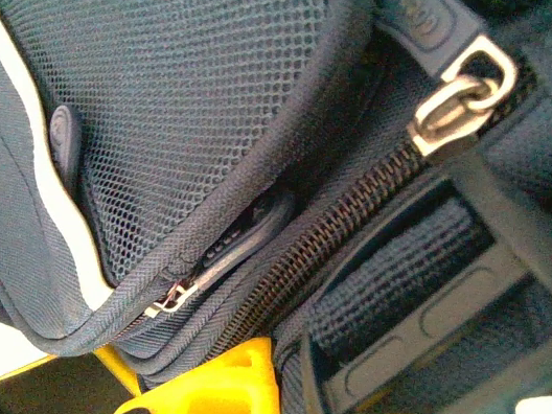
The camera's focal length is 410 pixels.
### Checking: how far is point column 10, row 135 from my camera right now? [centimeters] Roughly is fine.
around 13 cm

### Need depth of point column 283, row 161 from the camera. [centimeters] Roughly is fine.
around 9 cm

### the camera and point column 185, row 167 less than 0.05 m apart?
no

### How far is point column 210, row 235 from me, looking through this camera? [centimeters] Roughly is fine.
around 9 cm

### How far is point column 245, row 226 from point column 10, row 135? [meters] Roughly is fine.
around 0.09 m

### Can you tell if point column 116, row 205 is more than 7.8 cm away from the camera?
yes

